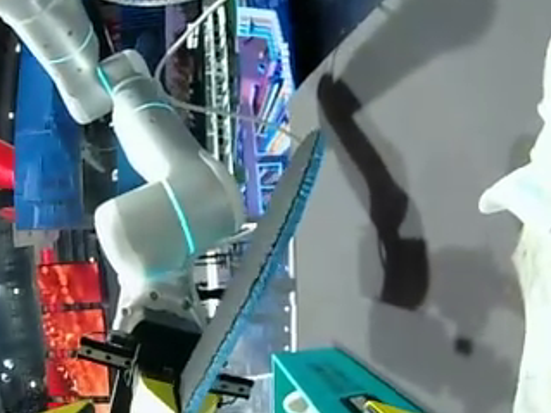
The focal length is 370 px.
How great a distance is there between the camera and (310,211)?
2.905 feet

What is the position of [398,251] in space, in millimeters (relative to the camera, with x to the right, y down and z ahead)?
(183, 61, 523)

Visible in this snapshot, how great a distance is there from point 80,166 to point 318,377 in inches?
87.57

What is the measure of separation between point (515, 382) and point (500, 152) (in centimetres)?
23.4

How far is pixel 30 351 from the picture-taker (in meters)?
4.642

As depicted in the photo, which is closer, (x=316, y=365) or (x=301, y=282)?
(x=316, y=365)

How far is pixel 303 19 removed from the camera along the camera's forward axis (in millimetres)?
2714

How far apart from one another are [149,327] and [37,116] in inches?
99.92

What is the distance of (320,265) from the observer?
0.820 metres

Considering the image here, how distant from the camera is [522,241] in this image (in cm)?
19.0

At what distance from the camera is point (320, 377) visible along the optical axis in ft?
1.888

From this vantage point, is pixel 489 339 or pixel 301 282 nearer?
pixel 489 339

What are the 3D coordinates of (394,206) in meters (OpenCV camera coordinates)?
(0.178, -0.005, 0.531)

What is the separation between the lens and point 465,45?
1.170 feet

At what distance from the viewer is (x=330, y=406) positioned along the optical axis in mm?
466

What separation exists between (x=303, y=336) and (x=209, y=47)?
234.2 centimetres

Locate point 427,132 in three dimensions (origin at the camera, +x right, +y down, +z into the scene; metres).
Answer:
(0.199, -0.104, 0.448)

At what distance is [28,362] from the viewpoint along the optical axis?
460.5cm

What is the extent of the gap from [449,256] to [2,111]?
19.450ft

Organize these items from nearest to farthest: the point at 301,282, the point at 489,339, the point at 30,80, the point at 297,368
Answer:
the point at 489,339
the point at 297,368
the point at 301,282
the point at 30,80

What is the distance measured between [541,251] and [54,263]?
6.090 m

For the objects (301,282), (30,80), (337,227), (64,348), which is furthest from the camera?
(64,348)

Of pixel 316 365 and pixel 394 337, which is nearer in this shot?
pixel 394 337
